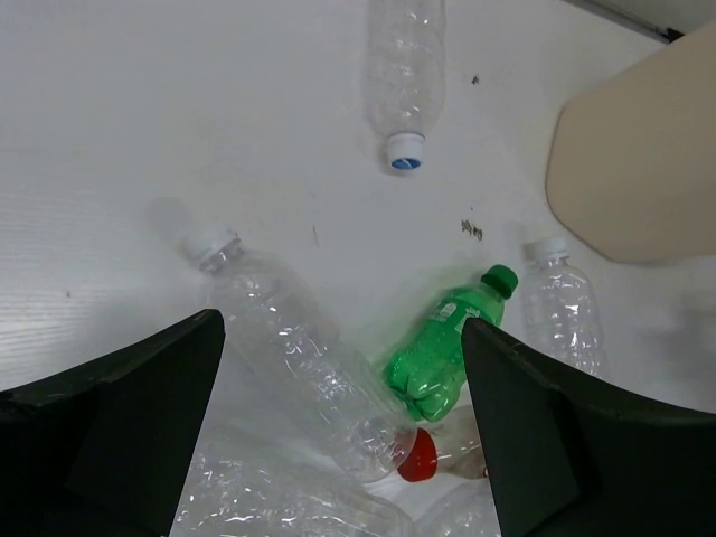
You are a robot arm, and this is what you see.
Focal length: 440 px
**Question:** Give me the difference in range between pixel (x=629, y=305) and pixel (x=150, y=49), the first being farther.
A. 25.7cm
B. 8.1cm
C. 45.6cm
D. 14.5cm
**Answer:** A

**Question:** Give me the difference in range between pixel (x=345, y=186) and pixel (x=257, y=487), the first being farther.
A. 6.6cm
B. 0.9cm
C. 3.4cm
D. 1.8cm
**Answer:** A

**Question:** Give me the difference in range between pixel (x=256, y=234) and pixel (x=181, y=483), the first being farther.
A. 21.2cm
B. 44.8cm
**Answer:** A

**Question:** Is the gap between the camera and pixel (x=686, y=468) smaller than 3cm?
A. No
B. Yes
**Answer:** A

